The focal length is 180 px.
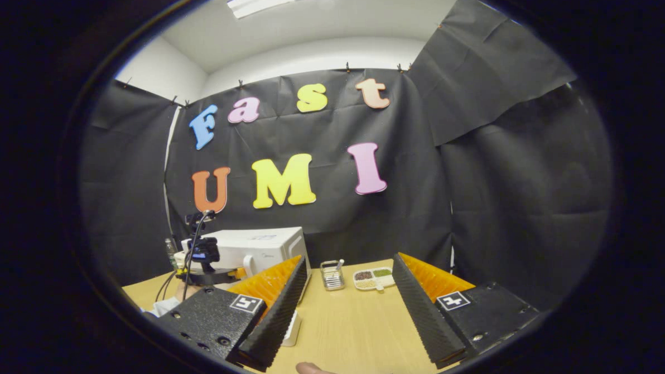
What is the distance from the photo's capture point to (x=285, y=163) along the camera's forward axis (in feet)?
3.223

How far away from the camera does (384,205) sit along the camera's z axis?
2.977 feet

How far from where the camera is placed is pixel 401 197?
2.972 feet

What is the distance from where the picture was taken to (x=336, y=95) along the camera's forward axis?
3.340ft

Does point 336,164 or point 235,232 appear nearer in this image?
point 235,232

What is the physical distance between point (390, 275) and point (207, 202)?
1.066 metres

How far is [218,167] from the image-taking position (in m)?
0.945

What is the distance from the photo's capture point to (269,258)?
44.0cm

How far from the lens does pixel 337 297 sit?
490 millimetres

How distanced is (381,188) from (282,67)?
1.639m

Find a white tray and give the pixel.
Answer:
[291,329]

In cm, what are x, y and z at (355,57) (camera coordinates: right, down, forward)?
(19.6, -143.0, 128.7)

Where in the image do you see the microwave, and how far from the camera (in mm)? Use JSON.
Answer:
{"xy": [261, 247], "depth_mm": 445}

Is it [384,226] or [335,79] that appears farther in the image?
[335,79]

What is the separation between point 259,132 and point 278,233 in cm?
73.9

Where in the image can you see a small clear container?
(331, 275)

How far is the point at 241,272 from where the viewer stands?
0.397 m

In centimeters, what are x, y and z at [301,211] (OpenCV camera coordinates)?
(-16.6, 14.8, 93.8)

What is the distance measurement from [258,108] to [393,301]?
1.343 metres

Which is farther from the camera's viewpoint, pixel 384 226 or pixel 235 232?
pixel 384 226
